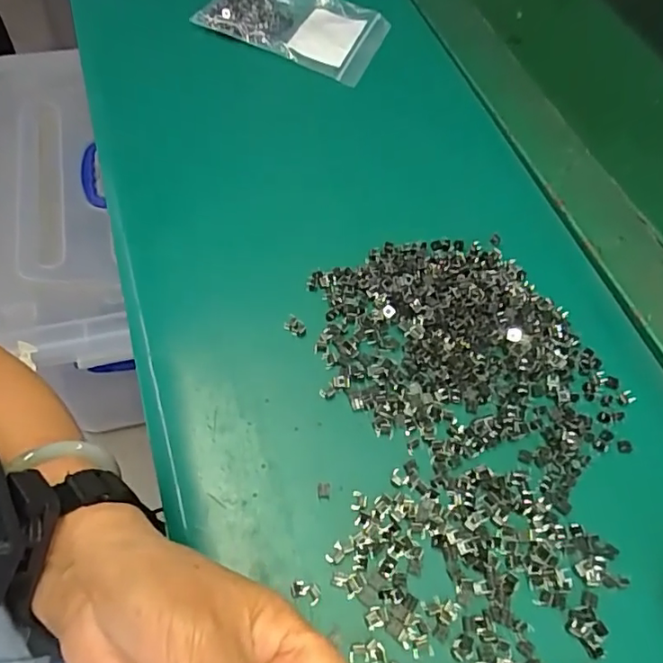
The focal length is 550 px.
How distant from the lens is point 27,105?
909 mm

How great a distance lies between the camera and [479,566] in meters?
0.270

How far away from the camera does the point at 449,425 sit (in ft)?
1.006

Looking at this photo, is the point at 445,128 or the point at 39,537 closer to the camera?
the point at 39,537

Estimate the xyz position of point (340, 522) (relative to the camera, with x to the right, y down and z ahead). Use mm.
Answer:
(4, 96, 277)

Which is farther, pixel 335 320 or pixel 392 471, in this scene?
pixel 335 320

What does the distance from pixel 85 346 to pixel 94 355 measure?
0.053 ft

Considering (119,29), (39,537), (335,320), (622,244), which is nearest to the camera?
(39,537)

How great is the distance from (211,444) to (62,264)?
1.908 ft

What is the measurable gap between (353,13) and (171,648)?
50.1 cm

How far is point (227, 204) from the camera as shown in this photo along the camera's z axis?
905mm

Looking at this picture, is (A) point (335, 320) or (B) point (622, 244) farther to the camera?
(B) point (622, 244)

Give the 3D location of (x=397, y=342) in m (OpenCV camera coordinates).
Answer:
(0.039, 0.007, 0.330)

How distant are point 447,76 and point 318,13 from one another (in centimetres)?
12.9

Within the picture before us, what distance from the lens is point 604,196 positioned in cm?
41.0

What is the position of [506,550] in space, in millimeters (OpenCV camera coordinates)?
(86, 109, 276)

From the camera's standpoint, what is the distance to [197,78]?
84.1 centimetres

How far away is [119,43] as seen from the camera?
0.872 metres

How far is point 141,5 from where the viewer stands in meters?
0.819

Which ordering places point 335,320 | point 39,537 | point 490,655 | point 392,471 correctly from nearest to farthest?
point 39,537
point 490,655
point 392,471
point 335,320

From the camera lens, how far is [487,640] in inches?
10.06

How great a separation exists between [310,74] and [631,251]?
0.944 feet

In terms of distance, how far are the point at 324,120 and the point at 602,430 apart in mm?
362
